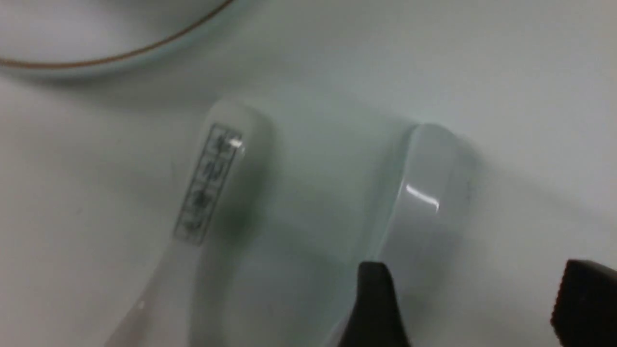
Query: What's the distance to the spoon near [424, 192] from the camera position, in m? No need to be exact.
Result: 0.19 m
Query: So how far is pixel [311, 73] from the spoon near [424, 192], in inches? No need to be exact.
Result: 3 in
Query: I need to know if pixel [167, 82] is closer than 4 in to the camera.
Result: no
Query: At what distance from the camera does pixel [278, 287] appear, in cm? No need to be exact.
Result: 19 cm
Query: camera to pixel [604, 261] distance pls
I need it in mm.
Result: 196 mm
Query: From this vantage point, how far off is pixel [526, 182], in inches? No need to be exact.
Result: 7 in
